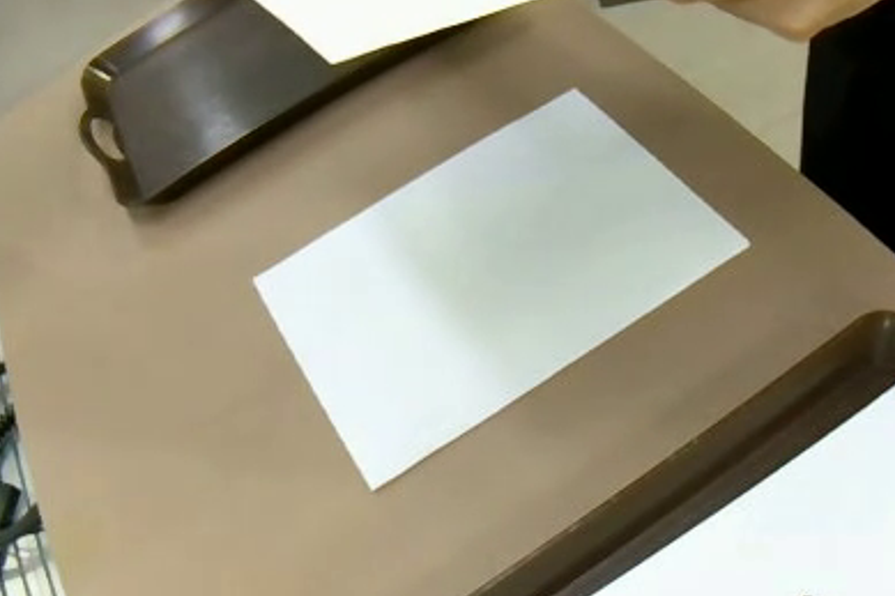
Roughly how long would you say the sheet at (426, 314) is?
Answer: Roughly 11.6 inches.
